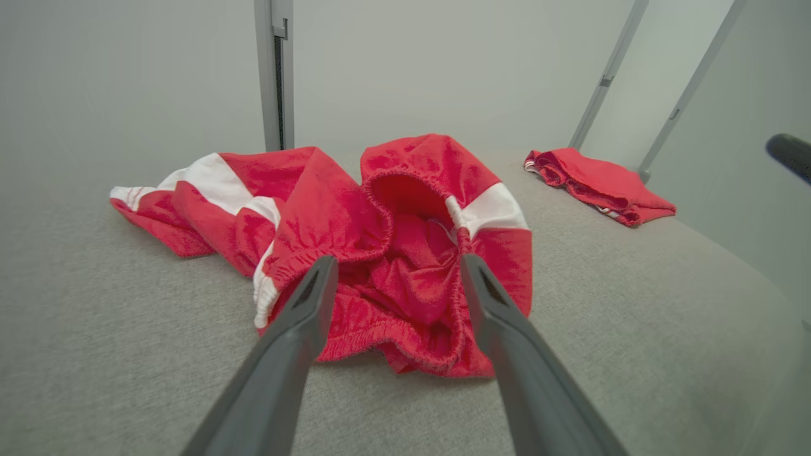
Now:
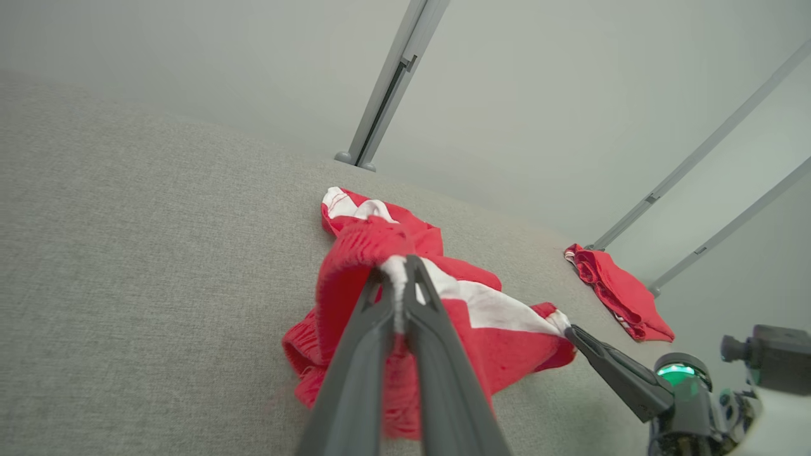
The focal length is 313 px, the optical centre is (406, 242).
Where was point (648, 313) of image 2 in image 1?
[635, 193]
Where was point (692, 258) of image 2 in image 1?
[670, 125]
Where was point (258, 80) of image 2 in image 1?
[129, 114]
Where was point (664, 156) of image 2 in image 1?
[602, 30]
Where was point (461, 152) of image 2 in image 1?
[386, 106]
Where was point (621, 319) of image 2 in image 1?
[606, 210]
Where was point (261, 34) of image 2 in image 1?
[106, 61]
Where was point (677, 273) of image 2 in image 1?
[660, 147]
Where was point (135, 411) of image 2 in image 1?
out of view
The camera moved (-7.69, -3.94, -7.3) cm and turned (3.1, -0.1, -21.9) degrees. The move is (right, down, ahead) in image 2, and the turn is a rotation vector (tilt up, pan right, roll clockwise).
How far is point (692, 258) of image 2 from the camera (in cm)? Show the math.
Match in image 1: (670, 125)
Lens distortion: too large to triangulate
Estimated depth: about 111.3 cm
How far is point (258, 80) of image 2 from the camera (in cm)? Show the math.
Match in image 1: (129, 114)
Lens distortion: too large to triangulate
Estimated depth: about 62.6 cm
